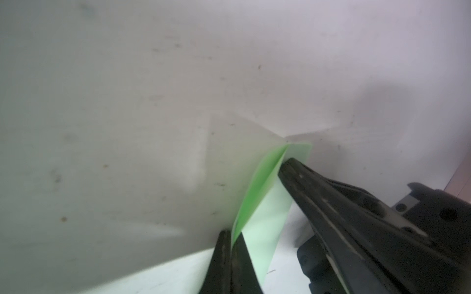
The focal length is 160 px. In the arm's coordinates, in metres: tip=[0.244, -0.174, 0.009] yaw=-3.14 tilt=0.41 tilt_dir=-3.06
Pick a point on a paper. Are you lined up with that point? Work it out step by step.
Paper: at (265, 229)
Spot straight below the gripper: (230, 231)
Error right in the image ~ 0.025 m
Error up in the image ~ -0.008 m
Image right, in the arm's axes = (cos(yaw), sin(yaw)) = (cos(-3.14), sin(-3.14)) = (-1.000, -0.002)
Image up, in the arm's axes = (-sin(yaw), cos(yaw)) = (0.002, -1.000)
Move = error right * image right + error up * image up = 0.025 * (-1.000, -0.002) + (-0.008) * (0.002, -1.000) = (-0.025, 0.008) m
Target = tip + move = (0.244, -0.174) + (-0.025, 0.008) = (0.219, -0.166) m
Length of the move = sqrt((-0.025)**2 + 0.008**2) = 0.026 m
Lined up (within 0.02 m)? 0.026 >= 0.02, so no
